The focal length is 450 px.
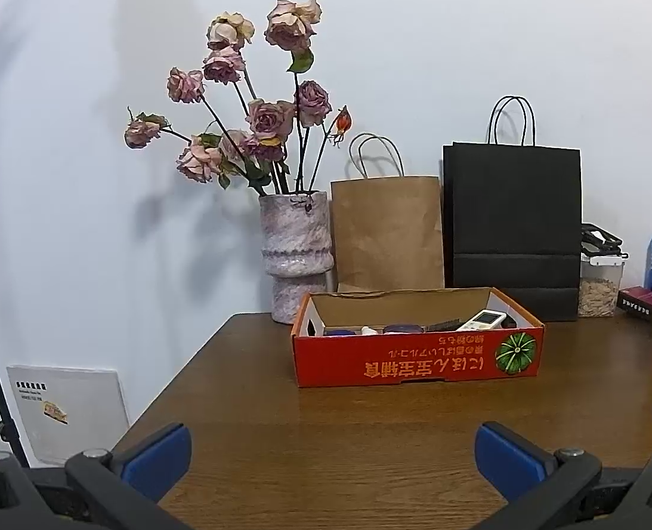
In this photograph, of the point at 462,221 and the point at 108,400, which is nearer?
the point at 462,221

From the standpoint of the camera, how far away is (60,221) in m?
0.95

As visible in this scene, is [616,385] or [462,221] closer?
[616,385]

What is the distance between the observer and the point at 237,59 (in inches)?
24.09

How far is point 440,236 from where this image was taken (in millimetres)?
809

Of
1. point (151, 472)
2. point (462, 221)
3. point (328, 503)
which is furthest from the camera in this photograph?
point (462, 221)

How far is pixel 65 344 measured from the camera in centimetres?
100.8

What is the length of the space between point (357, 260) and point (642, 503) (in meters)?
0.78

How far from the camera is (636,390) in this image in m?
0.46

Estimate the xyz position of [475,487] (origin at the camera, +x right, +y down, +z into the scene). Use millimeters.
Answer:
(129, 188, 331)

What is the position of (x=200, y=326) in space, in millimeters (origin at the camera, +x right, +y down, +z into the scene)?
(-282, 134, 960)

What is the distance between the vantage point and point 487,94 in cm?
80.9

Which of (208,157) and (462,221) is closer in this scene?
(208,157)

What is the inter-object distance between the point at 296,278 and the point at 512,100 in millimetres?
563

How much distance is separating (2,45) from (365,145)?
104.5cm

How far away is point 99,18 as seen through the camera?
84.7 centimetres

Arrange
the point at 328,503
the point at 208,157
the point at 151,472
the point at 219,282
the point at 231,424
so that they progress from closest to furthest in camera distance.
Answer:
the point at 151,472 → the point at 328,503 → the point at 231,424 → the point at 208,157 → the point at 219,282

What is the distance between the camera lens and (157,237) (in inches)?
36.72

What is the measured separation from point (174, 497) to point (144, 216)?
0.72 meters

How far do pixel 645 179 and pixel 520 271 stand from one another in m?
0.42

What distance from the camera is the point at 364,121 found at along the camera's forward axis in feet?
2.78

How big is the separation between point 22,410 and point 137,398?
451 millimetres

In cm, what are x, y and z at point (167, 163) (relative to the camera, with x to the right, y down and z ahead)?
(-33.9, -22.4, 90.0)
